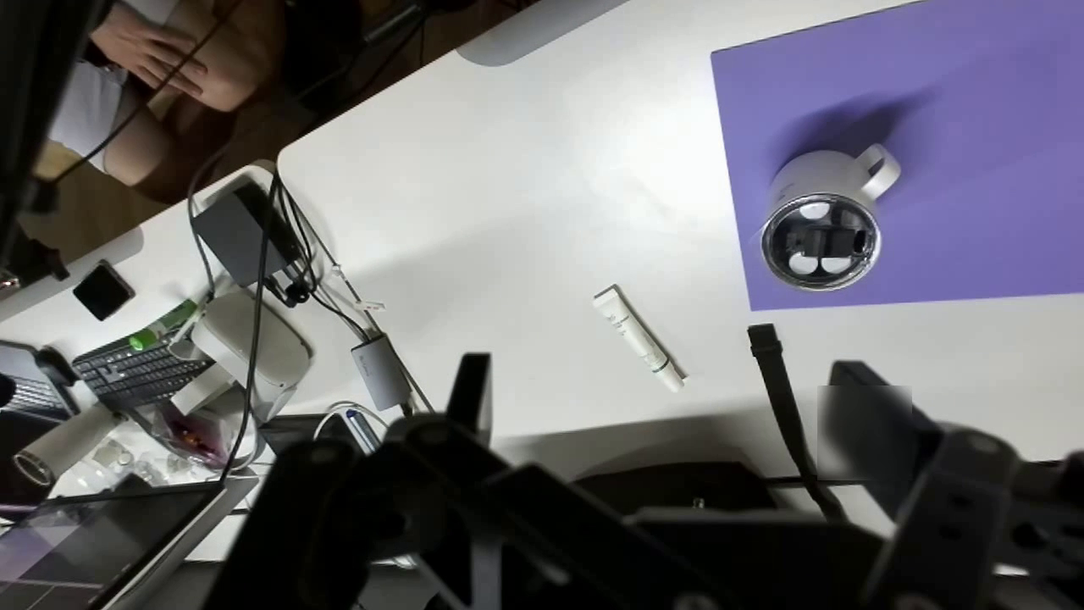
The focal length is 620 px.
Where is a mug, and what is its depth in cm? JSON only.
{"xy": [822, 231], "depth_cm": 47.7}
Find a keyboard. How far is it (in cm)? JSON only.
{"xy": [133, 378], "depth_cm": 102.6}
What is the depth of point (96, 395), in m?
1.122
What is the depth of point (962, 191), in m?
0.514
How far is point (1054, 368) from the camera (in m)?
0.567
